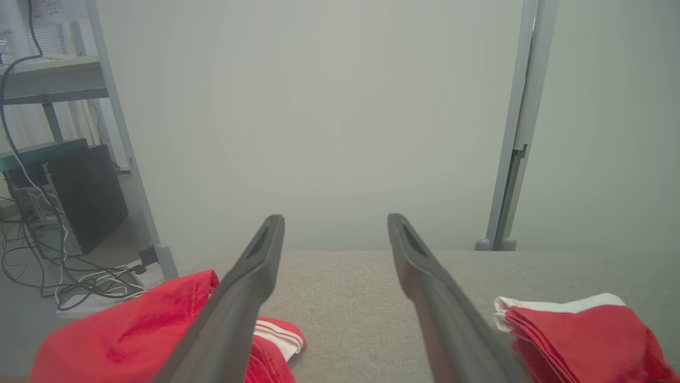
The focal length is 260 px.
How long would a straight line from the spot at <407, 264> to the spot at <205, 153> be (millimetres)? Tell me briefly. Straight line: 739 mm.
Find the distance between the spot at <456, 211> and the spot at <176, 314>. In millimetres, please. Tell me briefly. Best guess: 683 mm.
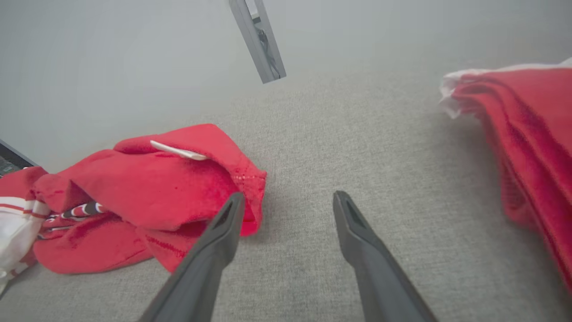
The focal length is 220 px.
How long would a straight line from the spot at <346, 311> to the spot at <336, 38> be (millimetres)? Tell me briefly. Straight line: 604 mm.
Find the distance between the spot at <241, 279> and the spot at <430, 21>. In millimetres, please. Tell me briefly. Best guess: 670 mm.
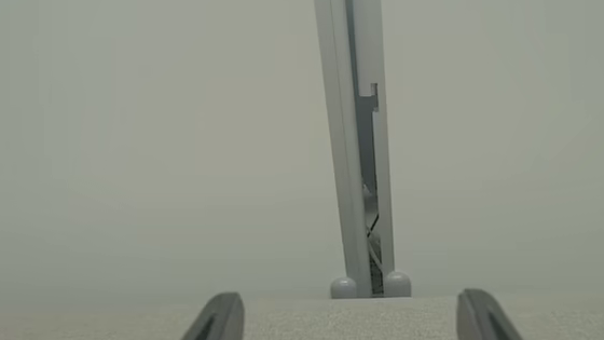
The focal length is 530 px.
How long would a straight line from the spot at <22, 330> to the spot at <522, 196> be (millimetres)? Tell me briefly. Straight line: 587 mm.
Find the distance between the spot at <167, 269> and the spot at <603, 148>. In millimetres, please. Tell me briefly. Best guess: 617 mm.
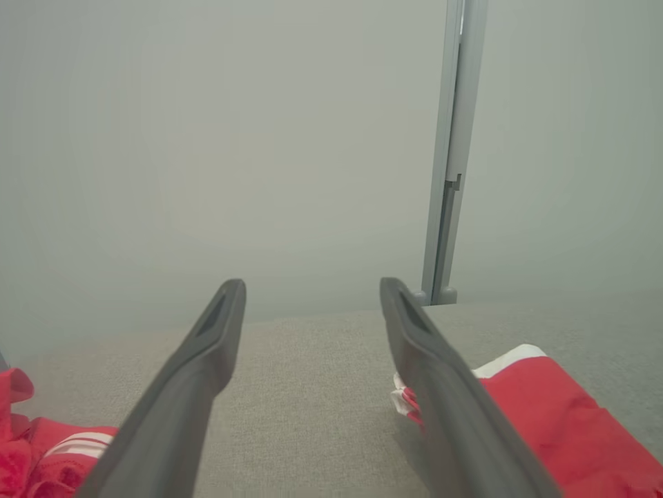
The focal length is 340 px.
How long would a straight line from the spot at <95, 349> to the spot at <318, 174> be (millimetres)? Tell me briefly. Straight line: 471 mm.
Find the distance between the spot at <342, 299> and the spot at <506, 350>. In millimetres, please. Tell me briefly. Best guess: 437 mm.
